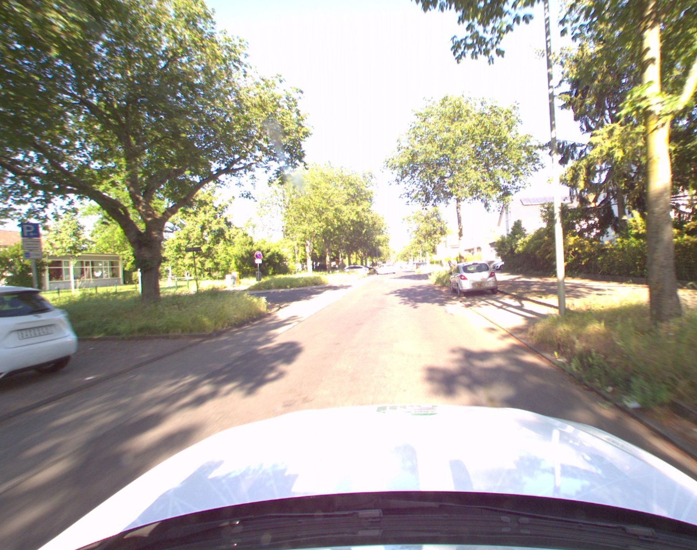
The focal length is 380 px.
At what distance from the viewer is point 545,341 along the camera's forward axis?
20.5 feet

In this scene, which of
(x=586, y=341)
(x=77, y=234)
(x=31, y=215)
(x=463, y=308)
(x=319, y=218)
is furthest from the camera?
(x=77, y=234)

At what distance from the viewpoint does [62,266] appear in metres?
48.9

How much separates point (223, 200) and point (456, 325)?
30.9 m

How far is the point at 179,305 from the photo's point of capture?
41.7ft

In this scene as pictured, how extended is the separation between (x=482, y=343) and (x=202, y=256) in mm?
31953

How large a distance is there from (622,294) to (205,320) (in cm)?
1012

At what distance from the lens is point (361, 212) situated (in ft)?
130

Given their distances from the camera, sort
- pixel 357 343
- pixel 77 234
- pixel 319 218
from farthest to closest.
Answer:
pixel 77 234
pixel 319 218
pixel 357 343

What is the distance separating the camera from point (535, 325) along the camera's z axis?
6.99 metres

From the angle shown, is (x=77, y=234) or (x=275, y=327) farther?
(x=77, y=234)

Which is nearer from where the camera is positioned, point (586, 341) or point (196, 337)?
point (586, 341)

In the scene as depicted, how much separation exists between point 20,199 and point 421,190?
17063 millimetres

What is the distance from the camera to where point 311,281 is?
3099 cm

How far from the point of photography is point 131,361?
784cm

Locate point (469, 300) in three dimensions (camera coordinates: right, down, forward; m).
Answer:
(4.72, 0.99, 14.20)

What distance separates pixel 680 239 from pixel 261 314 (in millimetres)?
14228

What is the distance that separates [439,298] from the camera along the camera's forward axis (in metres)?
15.5

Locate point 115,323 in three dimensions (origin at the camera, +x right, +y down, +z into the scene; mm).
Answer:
(-6148, 1273, 11240)

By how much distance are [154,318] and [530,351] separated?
9715mm

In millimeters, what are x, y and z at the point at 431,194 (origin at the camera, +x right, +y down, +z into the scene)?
(5254, -4977, 22966)

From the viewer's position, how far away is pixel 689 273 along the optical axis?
11004 millimetres

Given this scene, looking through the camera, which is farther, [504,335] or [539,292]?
[539,292]
